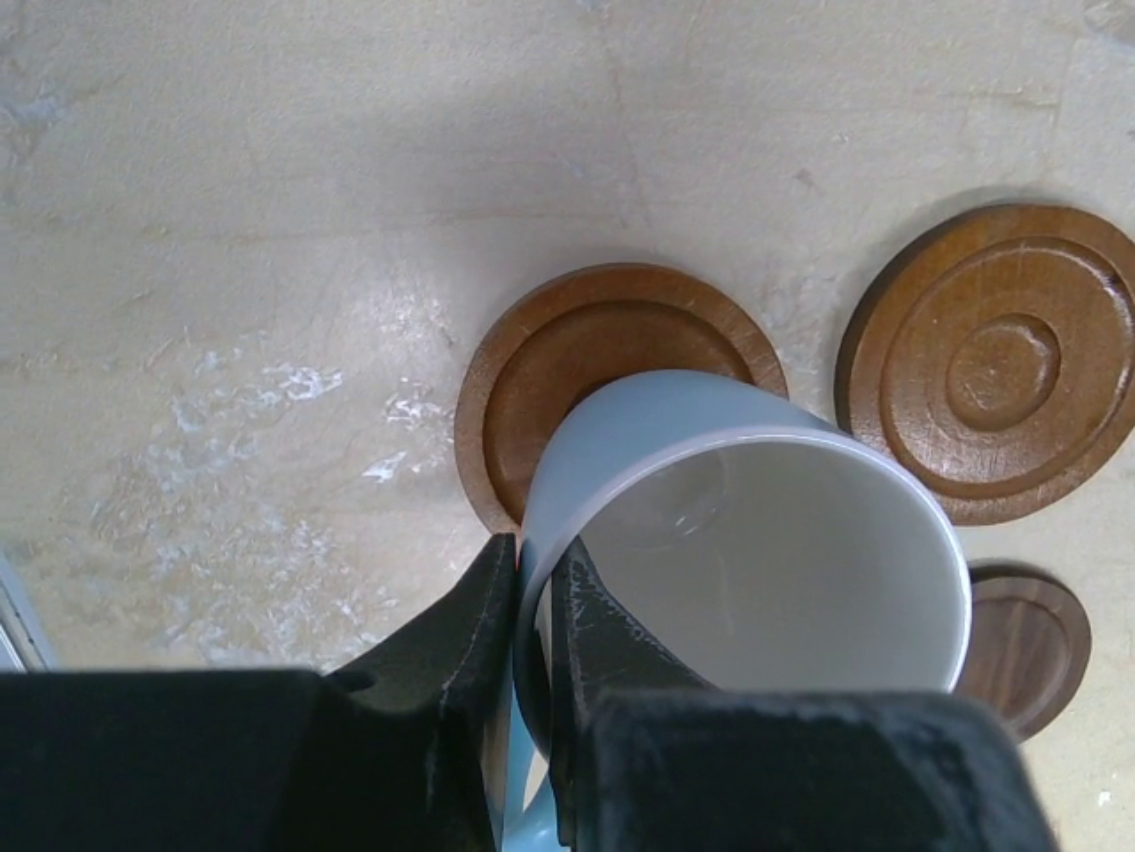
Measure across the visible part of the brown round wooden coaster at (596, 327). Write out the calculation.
Real size ~ 9.8 cm
Opposite edges: (456, 443), (735, 305)
Size in the image = sqrt((735 - 456)**2 + (443 - 305)**2) = 311 px
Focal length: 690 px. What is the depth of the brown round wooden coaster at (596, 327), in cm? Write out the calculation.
Depth = focal length * real size / size in the image = 690 * 9.8 / 311 = 21.7 cm
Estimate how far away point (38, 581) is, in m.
0.23
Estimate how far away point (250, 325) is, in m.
0.21
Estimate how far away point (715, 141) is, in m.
0.21
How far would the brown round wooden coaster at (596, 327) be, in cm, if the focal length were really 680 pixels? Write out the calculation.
Depth = focal length * real size / size in the image = 680 * 9.8 / 311 = 21.4 cm
